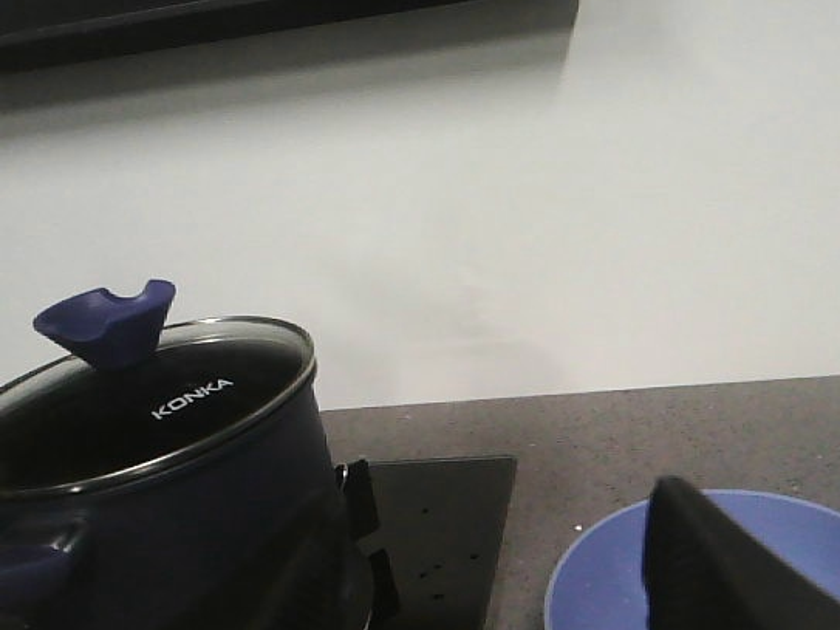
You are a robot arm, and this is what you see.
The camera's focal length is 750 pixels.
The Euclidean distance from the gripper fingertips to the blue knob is 28.1 cm.
